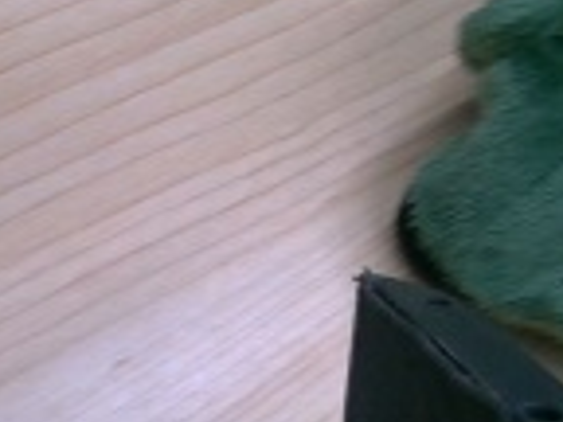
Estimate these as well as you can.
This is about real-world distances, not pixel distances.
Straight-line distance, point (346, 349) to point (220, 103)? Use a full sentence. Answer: In the real scene, point (346, 349) and point (220, 103) are separated by 6.4 cm, point to point.
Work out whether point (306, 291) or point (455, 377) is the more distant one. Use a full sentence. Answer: Given point (306, 291) and point (455, 377), the farther one from the lens is point (306, 291).
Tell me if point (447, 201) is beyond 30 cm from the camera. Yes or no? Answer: no
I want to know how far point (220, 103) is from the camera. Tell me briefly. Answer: The range from the camera to point (220, 103) is 19.9 cm.
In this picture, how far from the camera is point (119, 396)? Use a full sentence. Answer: In this image, the depth of point (119, 396) is roughly 15.6 cm.
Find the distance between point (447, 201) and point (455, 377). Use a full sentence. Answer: In the real scene, point (447, 201) and point (455, 377) are separated by 9.4 cm, point to point.
